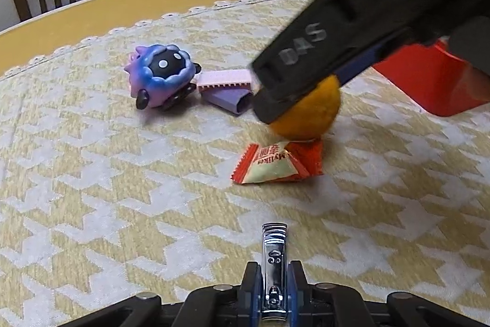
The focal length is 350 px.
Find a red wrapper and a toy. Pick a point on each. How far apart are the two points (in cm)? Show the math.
Red wrapper: at (288, 160), depth ≈ 20.4 cm
Toy: at (160, 72), depth ≈ 22.8 cm
Gap in the image plane ≈ 10.9 cm
Depth gap = 22.8 − 20.4 = 2.4 cm
Total distance = √(gap in the image plane² + depth gap²) = √(10.9² + 2.4²) = 11.2 cm
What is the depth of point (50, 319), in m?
0.15
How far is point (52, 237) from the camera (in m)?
0.18
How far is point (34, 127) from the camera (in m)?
0.24
